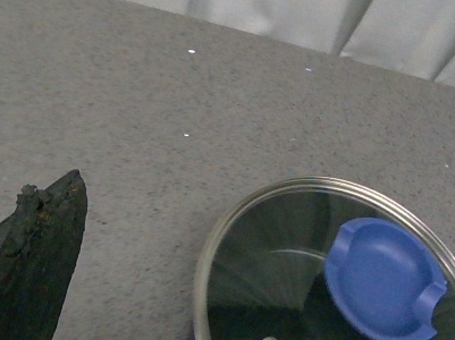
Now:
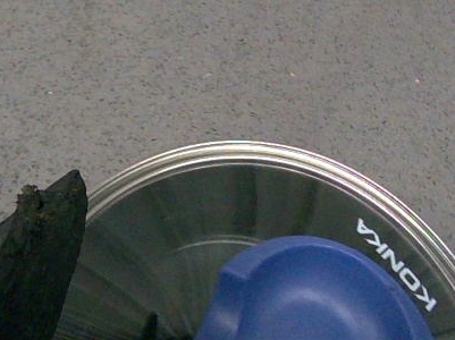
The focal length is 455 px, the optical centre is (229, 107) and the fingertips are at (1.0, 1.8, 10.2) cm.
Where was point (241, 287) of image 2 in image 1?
[350, 236]
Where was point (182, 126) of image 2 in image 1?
[274, 172]
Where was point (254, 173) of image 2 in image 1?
[329, 201]
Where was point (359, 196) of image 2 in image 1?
[402, 222]
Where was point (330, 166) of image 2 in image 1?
[382, 198]
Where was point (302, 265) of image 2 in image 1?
[377, 233]
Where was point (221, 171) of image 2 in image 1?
[307, 197]
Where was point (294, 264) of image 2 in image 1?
[373, 232]
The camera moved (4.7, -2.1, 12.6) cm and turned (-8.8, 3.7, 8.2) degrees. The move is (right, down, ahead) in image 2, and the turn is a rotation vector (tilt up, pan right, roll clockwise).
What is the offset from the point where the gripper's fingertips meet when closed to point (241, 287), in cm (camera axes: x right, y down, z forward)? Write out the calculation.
Match in image 1: (350, 236)
Lens distortion: small
Corrected for the turn = (350, 236) rotated by (8.8, -3.7, -8.2) degrees = (328, 146)
Disparity in y = 146 - 287 = -141 px
Pixels from centre = 146 - 107 = 39 px
Depth = (focal length × move down - pixels from centre × move ahead) / disparity = (455 × (-2.1) - 39 × 12.6) / (-141) = (-955.5 - 491.4) / (-141) = -1446.9 / (-141) = 10.3 cm
Right of the camera = (x - centre x) × depth / focal length = (241 - 229) × 10.3 / 455 = 0.3 cm
Down from the camera = (y - centre y) × depth / focal length = (287 - 107) × 10.3 / 455 = 4.1 cm
Offset = (right, down, depth) - fingertips = (0.3, 4.1, 10.3) - (1.0, 1.8, 10.2) = (-0.7, 2.3, 0.1) cm
Between the fingers? no
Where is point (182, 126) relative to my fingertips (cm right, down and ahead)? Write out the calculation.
Match in image 1: (274, 172)
Lens distortion: small
Corrected for the turn = (274, 172) rotated by (8.8, -3.7, -8.2) degrees = (248, 97)
Disparity in x = 248 - 182 = 66 px
Pixels from centre = 248 - 229 = 19 px
Depth = (focal length × move right - pixels from centre × move ahead) / disparity = (455 × 4.7 - 19 × 12.6) / 66 = (2138.5 - 239.4) / 66 = 1899.1 / 66 = 28.8 cm
Right of the camera = (x - centre x) × depth / focal length = (182 - 229) × 28.8 / 455 = -3.0 cm
Down from the camera = (y - centre y) × depth / focal length = (126 - 107) × 28.8 / 455 = 1.2 cm
Offset = (right, down, depth) - fingertips = (-3.0, 1.2, 28.8) - (1.0, 1.8, 10.2) = (-4.0, -0.6, 18.6) cm
Between the fingers? no
